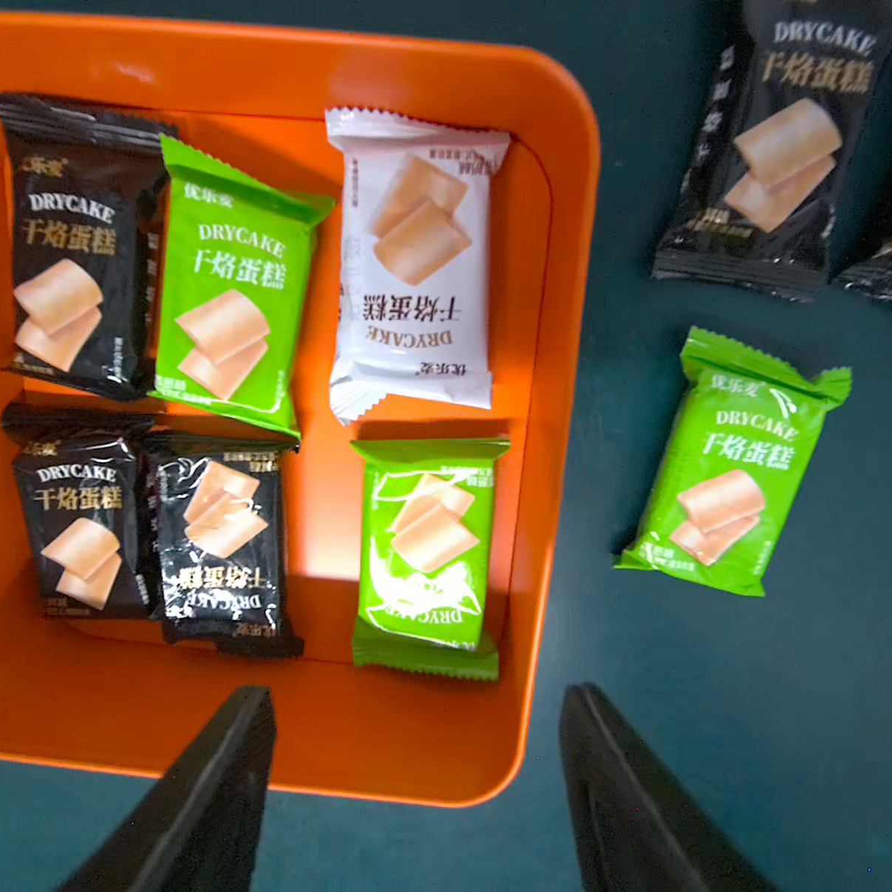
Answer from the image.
fingertip approach offset of the green cookie packet near column 427, row 518 (mm) = 81
tool tip to the orange storage box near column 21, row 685 (mm) = 161
lateral correction for the green cookie packet near column 427, row 518 (mm; positive means left) = -5
